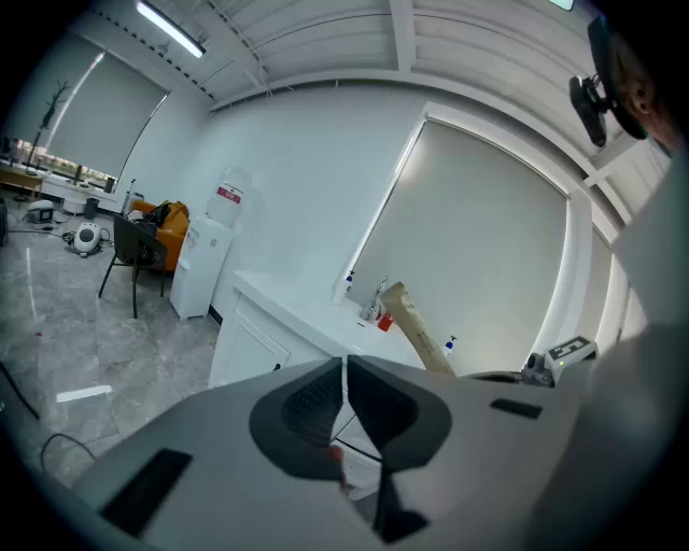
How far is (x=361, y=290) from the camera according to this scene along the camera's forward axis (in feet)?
3.694

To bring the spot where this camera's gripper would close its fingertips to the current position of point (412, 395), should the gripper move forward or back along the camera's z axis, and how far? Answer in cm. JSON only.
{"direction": "back", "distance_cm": 5.6}

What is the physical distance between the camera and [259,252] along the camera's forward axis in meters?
1.153

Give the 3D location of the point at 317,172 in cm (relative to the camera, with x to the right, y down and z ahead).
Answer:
(-21.1, -76.6, 107.9)

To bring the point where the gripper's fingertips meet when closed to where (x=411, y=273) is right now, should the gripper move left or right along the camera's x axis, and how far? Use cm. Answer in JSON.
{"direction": "right", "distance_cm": 44.1}

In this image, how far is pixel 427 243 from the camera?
3.417 ft

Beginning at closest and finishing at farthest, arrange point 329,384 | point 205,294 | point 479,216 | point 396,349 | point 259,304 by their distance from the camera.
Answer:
1. point 329,384
2. point 259,304
3. point 396,349
4. point 479,216
5. point 205,294

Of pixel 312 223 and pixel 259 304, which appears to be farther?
pixel 312 223

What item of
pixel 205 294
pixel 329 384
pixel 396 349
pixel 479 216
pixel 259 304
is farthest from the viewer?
pixel 205 294

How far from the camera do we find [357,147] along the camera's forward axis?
101.7 centimetres

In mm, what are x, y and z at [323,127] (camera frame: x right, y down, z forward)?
(-189, -1281, 1108)

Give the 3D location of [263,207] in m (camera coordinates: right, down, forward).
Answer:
(-0.665, -0.556, 1.177)

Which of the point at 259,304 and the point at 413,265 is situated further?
the point at 413,265

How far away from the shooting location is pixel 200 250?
985mm

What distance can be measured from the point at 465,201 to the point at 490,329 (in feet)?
3.126

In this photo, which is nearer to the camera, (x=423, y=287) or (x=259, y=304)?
(x=259, y=304)

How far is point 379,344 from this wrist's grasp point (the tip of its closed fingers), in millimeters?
556

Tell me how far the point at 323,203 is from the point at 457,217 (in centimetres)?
95.7

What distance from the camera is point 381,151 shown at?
97.5cm

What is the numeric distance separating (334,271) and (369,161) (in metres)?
0.805

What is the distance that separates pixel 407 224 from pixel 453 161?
71.8 cm

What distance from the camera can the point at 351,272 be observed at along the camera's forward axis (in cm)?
89.2

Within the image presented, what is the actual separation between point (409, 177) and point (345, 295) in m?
1.029

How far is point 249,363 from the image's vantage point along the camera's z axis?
0.540 metres

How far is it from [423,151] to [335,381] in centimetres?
161.9

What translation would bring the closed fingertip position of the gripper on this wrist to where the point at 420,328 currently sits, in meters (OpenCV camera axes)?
(0.089, 0.016, 0.085)

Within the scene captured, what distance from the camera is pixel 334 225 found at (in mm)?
1020
